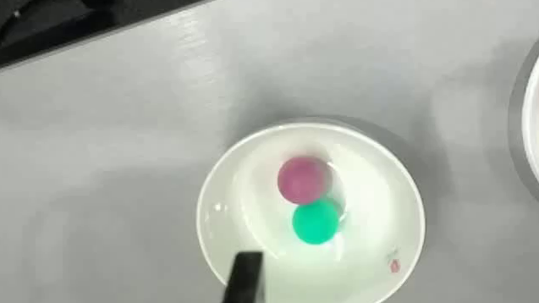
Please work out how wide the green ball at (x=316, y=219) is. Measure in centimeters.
4.0
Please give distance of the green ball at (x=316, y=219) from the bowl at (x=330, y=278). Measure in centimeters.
6.3
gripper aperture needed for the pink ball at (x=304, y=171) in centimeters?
4.2
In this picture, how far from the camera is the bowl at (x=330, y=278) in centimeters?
55.0
